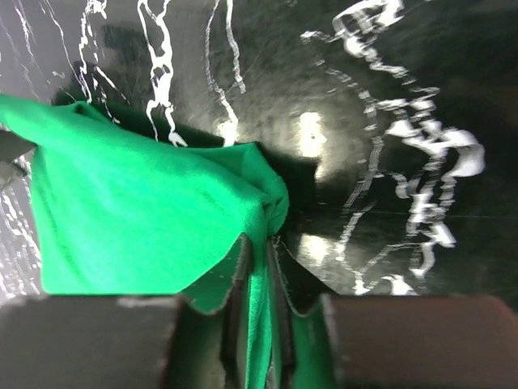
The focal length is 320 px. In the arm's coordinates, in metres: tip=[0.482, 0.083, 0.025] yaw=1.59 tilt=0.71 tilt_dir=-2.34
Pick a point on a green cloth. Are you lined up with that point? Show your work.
Green cloth: pixel (137, 214)
Spot straight below the gripper: (258, 239)
Offset right in the picture ≈ -0.090 m
Offset up in the picture ≈ -0.008 m, ignoring height (the point only appears above the landing spot because of the viewpoint)
Picture right, in the arm's axes = (cos(yaw), sin(yaw)) = (cos(1.59), sin(1.59)) = (-0.019, 1.000)
Picture up, in the arm's axes = (-sin(yaw), cos(yaw)) = (-1.000, -0.019)
Move = offset right × picture right + offset up × picture up = -0.090 × (-0.019, 1.000) + (-0.008) × (-1.000, -0.019) = (0.010, -0.090) m
Target = tip + move = (0.482, 0.083) + (0.010, -0.090) = (0.492, -0.007) m
Distance to move = √(0.010² + (-0.090)²) = 0.091 m
Lined up (within 0.02 m)? 0.091 ≥ 0.02, so no
